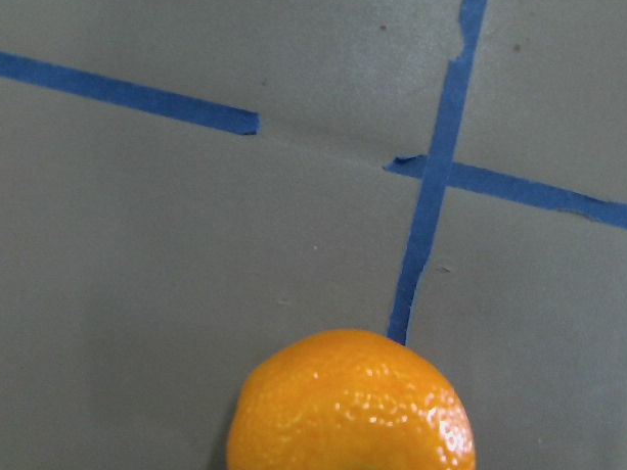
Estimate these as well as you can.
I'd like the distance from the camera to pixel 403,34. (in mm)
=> 191 mm
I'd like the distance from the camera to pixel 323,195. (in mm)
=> 185 mm
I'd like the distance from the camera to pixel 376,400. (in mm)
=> 135 mm
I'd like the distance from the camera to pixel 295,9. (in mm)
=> 190 mm
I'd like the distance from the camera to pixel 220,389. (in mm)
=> 178 mm
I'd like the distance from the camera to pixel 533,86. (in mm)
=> 191 mm
